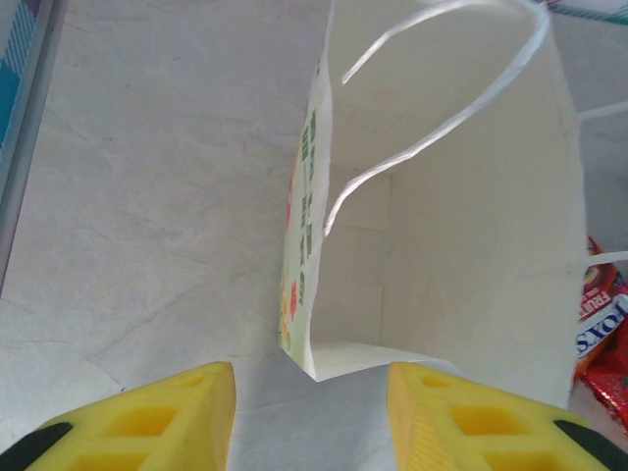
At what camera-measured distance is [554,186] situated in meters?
0.202

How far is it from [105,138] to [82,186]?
0.194 ft

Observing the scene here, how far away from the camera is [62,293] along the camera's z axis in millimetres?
386

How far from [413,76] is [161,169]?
0.288 metres

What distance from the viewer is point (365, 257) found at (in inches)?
17.15

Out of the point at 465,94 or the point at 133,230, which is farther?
the point at 133,230

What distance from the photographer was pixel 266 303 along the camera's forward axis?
411mm

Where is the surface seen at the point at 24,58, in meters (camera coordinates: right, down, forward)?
(-0.348, -0.219, 0.467)

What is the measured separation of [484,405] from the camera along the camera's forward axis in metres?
0.071

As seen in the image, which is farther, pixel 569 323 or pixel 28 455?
pixel 569 323

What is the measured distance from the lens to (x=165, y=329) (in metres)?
0.392

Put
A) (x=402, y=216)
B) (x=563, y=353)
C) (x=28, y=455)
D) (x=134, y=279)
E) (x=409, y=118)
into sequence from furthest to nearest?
1. (x=402, y=216)
2. (x=134, y=279)
3. (x=409, y=118)
4. (x=563, y=353)
5. (x=28, y=455)

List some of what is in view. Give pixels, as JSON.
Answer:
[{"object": "white cord handle", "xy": [453, 124]}]

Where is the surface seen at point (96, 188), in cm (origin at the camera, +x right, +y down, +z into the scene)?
(-22.8, -5.2, 41.1)

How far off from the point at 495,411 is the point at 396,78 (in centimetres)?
24.6

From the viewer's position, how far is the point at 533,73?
210mm

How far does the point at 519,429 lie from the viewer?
0.210 feet

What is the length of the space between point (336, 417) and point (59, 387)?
0.899ft
